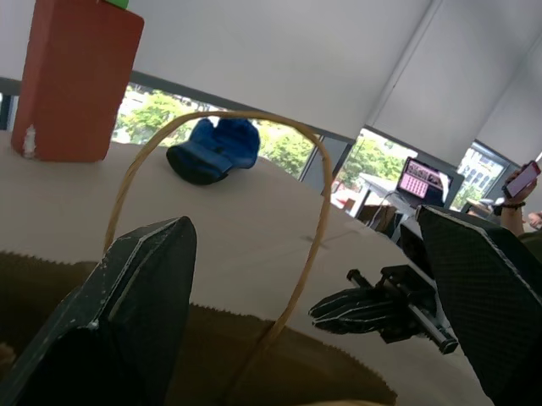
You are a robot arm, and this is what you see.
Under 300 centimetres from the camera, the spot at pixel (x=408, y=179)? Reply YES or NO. YES
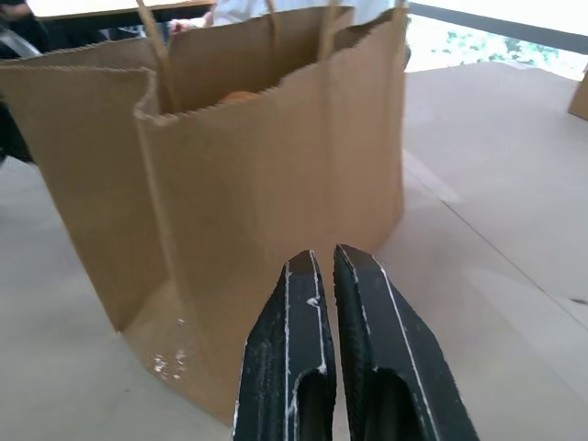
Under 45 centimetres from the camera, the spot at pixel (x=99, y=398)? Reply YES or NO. YES
